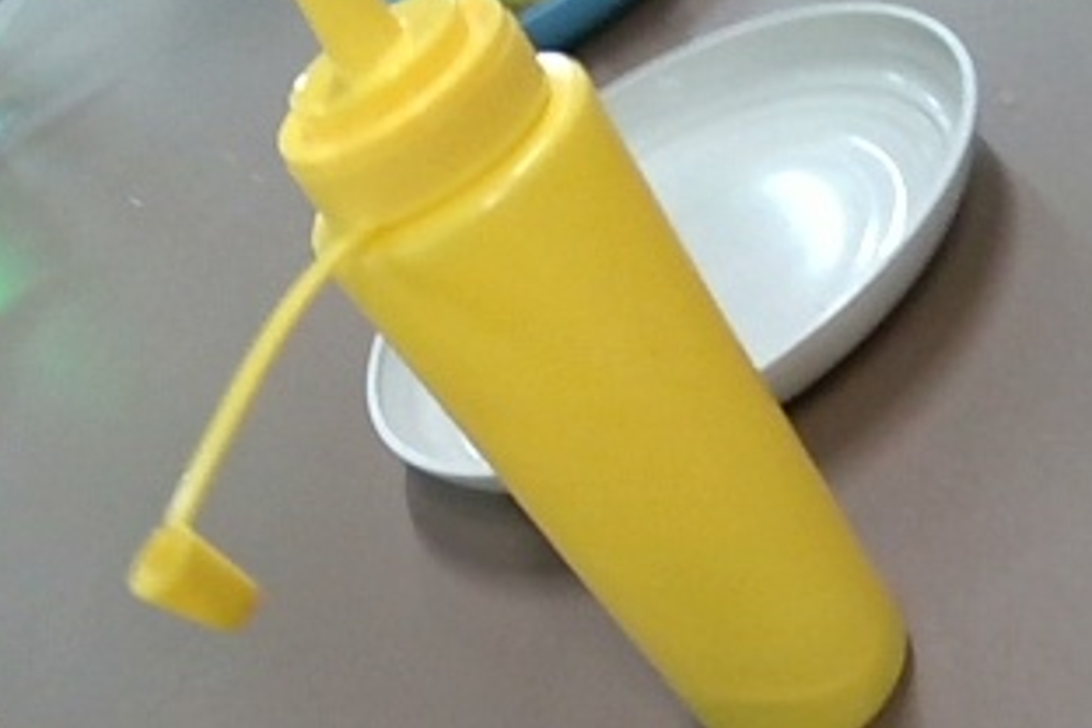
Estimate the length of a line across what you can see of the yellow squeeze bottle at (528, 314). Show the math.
True span ≈ 4.4 cm
Edge pixels: (442, 399), (652, 193)
Span in the image = √((652 - 442)² + (399 - 193)²) = 294 px
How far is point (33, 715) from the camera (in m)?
0.43
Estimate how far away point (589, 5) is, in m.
0.56
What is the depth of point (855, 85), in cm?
41.4
